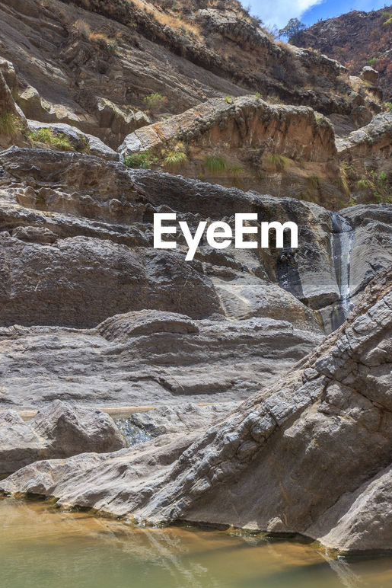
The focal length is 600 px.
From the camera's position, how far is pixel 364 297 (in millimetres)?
5047

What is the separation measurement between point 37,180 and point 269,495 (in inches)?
435

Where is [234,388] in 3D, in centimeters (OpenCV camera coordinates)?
(63, 151, 998)

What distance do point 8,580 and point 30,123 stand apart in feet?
55.9

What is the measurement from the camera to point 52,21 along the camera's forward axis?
94.6ft

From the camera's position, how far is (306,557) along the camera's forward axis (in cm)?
398

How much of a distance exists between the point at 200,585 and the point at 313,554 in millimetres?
914

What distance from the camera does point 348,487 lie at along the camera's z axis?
442cm

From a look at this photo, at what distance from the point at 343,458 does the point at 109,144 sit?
2222 cm

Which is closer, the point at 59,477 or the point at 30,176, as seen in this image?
the point at 59,477

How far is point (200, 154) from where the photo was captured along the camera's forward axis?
70.0ft

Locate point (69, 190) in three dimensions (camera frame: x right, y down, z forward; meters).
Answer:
(-3.02, -2.48, 14.26)

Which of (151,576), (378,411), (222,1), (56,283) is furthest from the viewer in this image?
(222,1)

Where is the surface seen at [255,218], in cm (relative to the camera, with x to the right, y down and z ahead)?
(175, -225, 1752)

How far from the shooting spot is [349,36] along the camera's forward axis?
7155cm

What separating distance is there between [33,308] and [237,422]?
6879 millimetres

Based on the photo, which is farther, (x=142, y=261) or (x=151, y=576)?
(x=142, y=261)

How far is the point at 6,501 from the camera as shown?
18.3 ft

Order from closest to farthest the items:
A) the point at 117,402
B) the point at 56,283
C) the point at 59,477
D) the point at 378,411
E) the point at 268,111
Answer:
the point at 378,411 → the point at 59,477 → the point at 117,402 → the point at 56,283 → the point at 268,111

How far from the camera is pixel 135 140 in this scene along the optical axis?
20.7 m

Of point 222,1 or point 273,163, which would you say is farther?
point 222,1

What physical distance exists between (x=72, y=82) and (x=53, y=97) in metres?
2.32

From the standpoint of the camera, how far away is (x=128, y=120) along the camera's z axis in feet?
83.1
